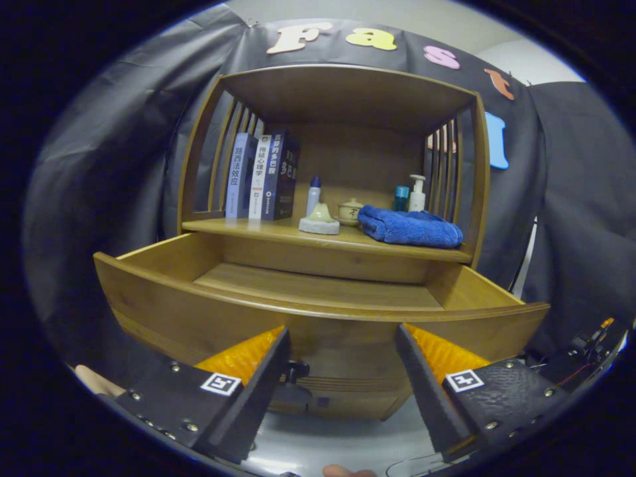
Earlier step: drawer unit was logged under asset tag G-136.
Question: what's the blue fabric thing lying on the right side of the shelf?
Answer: It looks like a folded blue towel.

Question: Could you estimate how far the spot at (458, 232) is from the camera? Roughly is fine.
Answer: 34 cm.

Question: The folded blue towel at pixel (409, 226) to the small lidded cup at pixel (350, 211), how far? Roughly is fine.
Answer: 22 cm.

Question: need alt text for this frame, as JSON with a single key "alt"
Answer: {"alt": "Fisheye view of a wooden cabinet with an open drawer, books and small items on its shelf, and two gripper fingers in front"}

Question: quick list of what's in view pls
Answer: There's a wooden cabinet with an open drawer, some books, a few bottles, a small lidded pot, a blue towel, colorful letters on a dark backdrop, and two gripper fingers.

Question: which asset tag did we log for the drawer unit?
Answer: The drawer unit was logged under asset tag G-136.

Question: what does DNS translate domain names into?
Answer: IP addresses

